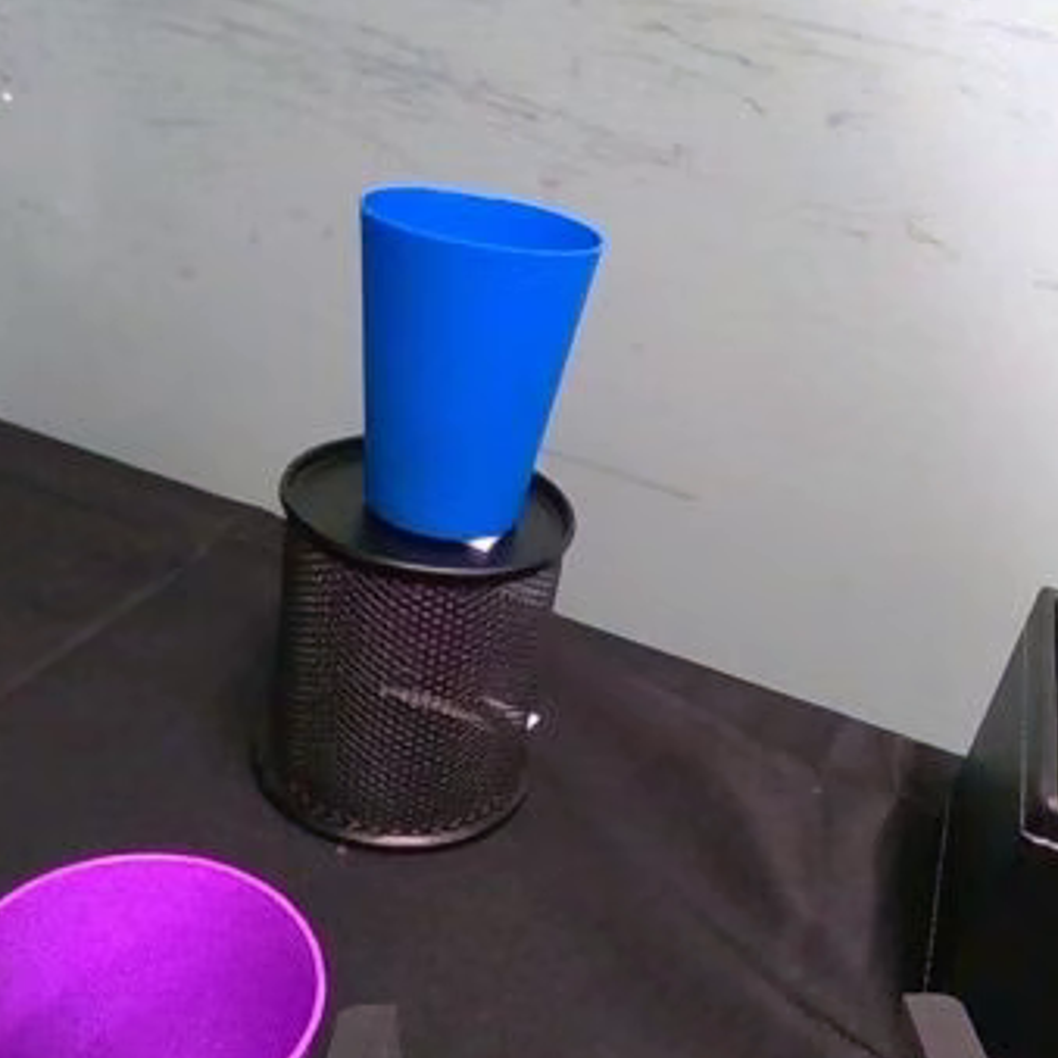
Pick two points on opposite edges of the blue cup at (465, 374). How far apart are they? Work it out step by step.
True size ~ 5.2 cm
Edge pixels: (364, 358), (561, 389)
Apparent size = sqrt((561 - 364)**2 + (389 - 358)**2) = 199 px
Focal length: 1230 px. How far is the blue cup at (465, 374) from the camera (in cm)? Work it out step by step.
Depth = focal length * true size / apparent size = 1230 * 5.2 / 199 = 32.1 cm
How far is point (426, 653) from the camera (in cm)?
33.4
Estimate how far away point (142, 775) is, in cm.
37.6
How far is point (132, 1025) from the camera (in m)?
0.249
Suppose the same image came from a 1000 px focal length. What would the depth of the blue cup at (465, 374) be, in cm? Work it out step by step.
Depth = focal length * true size / apparent size = 1000 * 5.2 / 199 = 26.1 cm
